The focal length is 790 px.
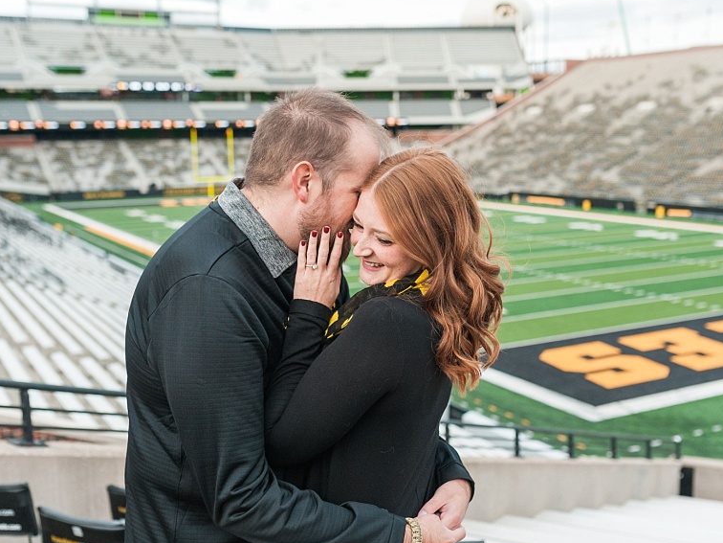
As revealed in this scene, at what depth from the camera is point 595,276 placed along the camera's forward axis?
17295mm

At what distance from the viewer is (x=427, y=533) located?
1.59m

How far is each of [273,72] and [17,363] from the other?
41.0 meters

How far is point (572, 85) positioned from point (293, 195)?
146 ft

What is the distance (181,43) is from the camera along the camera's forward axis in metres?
48.6

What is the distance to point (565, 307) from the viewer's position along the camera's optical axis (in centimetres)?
1446

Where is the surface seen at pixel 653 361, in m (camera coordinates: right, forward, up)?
(4.10, 11.08, -1.26)

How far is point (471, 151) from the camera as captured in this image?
137 ft

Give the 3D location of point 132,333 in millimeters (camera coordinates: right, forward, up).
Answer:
(-465, 1611, -126)

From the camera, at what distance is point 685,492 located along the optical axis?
677 cm

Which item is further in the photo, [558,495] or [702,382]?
[702,382]

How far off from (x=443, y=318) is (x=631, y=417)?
8.22 meters

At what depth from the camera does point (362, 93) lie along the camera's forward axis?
48.9 metres

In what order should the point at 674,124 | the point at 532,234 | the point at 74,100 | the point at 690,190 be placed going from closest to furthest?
the point at 532,234 < the point at 690,190 < the point at 674,124 < the point at 74,100

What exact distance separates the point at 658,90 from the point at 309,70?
2098cm

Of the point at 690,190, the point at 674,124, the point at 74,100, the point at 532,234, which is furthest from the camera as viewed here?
the point at 74,100

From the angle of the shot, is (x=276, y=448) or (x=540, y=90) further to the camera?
(x=540, y=90)

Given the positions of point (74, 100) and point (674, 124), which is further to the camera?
point (74, 100)

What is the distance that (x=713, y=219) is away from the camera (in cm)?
2657

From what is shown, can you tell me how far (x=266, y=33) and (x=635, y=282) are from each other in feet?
132

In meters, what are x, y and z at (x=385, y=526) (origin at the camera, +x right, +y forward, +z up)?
(0.05, 1.53, -0.49)

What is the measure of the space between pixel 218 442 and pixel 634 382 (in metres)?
9.60

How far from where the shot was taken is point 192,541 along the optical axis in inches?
63.4
